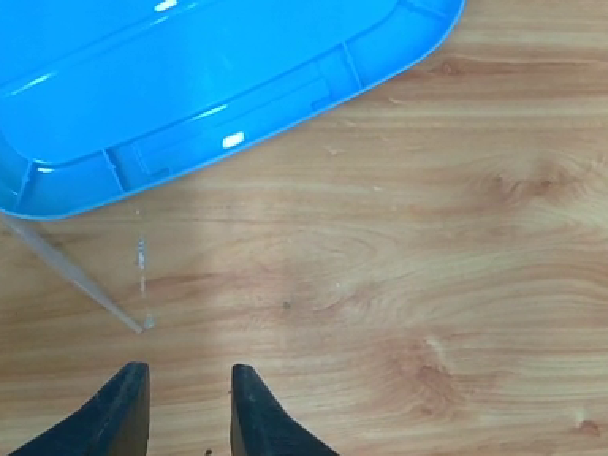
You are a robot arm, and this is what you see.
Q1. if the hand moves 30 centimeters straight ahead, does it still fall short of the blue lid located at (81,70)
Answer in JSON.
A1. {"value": false}

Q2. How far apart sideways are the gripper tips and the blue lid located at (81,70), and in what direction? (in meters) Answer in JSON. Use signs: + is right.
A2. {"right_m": -0.053}

